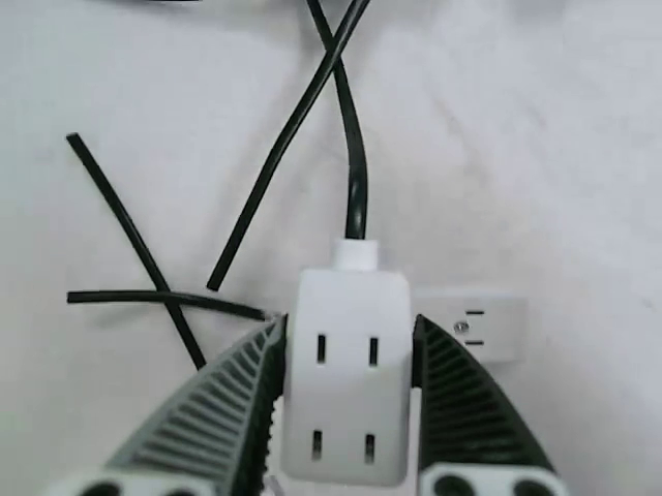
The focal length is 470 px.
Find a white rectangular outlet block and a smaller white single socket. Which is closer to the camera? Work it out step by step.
White rectangular outlet block: at (347, 397), depth ≈ 11.2 cm
Smaller white single socket: at (478, 326), depth ≈ 18.1 cm
Compare the depths: 11.2 < 18.1
Answer: white rectangular outlet block
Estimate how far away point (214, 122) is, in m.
0.167
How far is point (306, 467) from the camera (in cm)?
11.1
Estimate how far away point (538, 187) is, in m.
0.167
